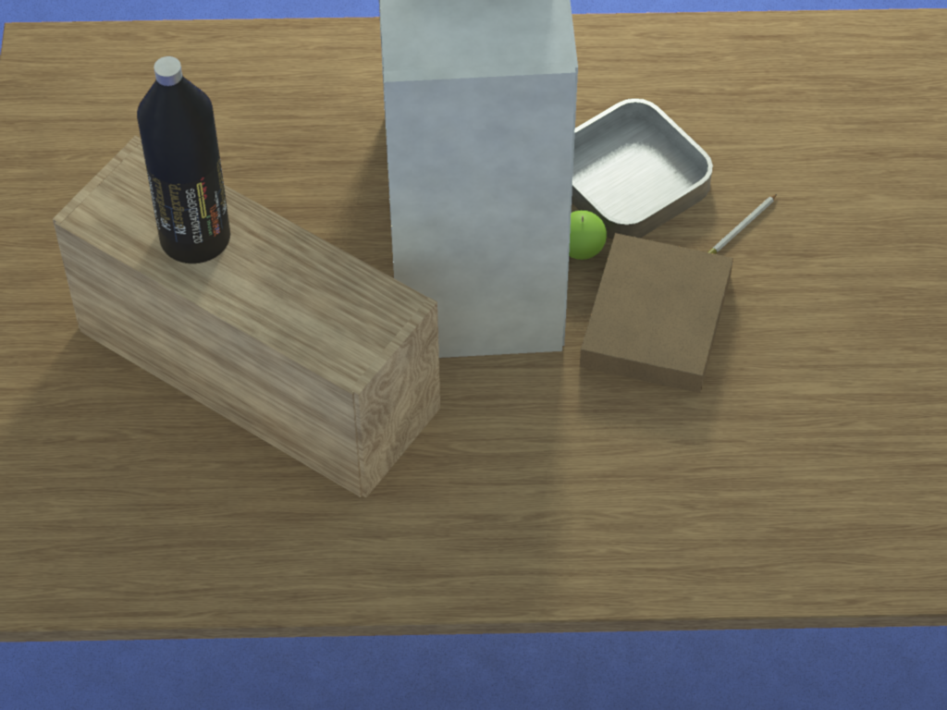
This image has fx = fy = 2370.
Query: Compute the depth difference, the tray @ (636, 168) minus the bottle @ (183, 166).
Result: 0.53 m more distance.
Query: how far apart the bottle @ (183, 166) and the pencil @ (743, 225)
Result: Roughly 0.84 m.
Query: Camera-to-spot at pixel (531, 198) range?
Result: About 2.84 m.
